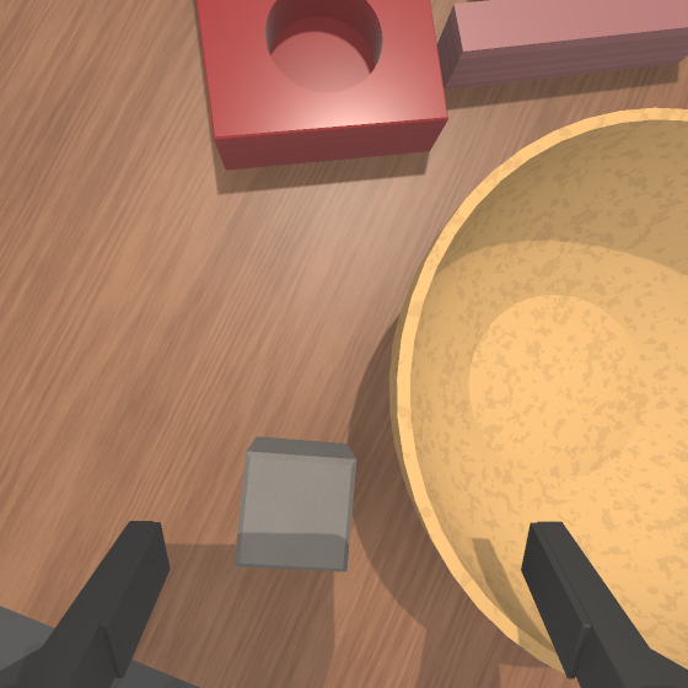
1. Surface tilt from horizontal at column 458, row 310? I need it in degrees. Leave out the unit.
41
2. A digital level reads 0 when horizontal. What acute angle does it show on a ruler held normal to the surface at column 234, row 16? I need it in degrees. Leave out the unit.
90
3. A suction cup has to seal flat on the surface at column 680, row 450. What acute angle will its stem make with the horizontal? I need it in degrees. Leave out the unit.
52
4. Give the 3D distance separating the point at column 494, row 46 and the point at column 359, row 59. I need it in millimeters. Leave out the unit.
43
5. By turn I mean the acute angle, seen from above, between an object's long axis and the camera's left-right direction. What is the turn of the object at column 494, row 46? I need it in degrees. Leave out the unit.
10
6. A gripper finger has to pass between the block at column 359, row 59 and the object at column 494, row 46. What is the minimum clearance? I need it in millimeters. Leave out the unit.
8
